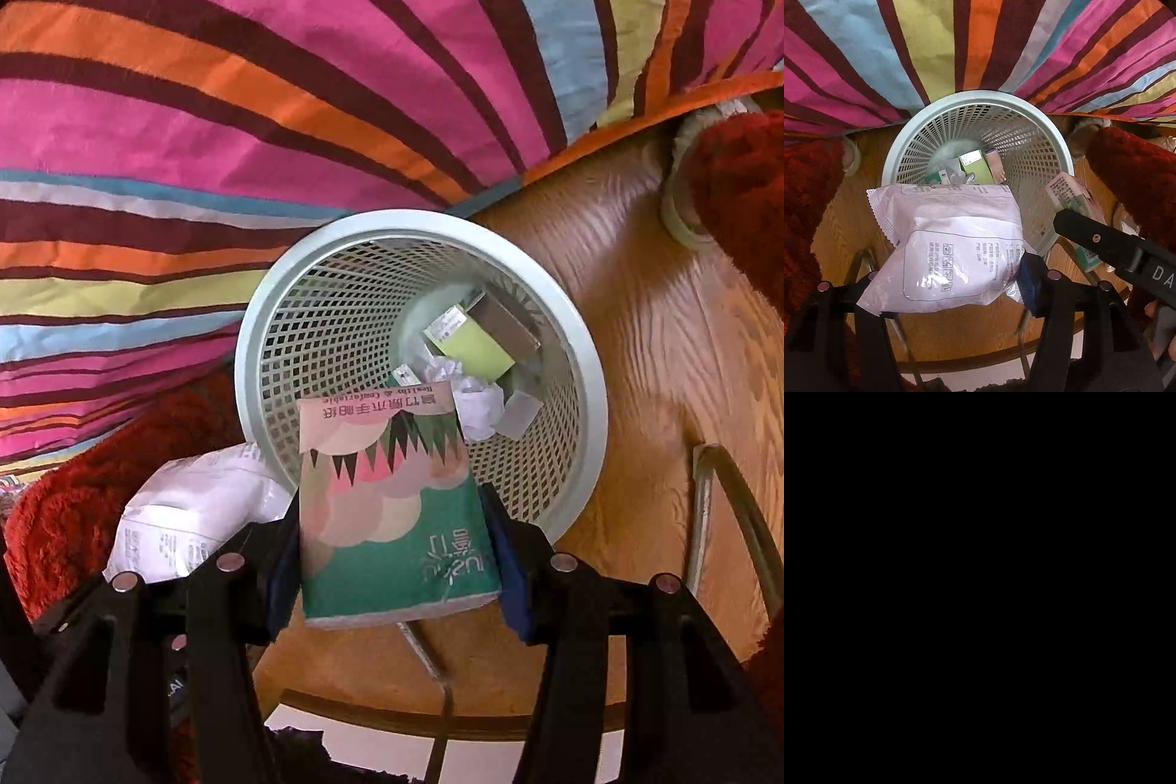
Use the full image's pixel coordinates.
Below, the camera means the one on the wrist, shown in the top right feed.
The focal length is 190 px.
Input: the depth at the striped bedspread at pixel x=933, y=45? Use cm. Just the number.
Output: 8
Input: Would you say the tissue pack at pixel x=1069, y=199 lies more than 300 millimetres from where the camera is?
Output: Nope
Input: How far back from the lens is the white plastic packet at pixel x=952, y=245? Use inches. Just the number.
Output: 3
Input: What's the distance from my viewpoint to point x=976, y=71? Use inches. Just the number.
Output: 5
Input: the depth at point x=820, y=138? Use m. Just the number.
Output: 0.18
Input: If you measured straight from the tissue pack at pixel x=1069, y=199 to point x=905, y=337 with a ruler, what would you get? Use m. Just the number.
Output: 0.76
